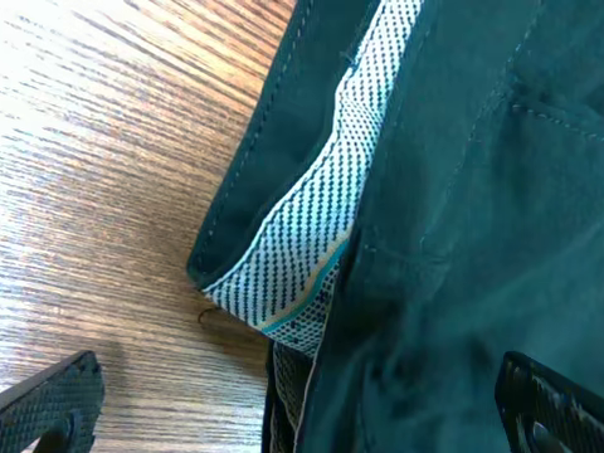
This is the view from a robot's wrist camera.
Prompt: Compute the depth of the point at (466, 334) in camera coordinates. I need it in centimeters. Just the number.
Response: 16.0

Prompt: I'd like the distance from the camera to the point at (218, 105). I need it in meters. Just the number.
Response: 0.111

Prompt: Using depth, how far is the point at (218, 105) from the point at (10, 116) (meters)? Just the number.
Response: 0.048

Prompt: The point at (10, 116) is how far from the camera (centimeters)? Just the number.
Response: 9.1

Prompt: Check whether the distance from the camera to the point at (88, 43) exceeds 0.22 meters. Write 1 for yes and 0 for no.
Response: 0

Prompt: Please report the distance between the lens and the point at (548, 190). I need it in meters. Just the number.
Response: 0.168

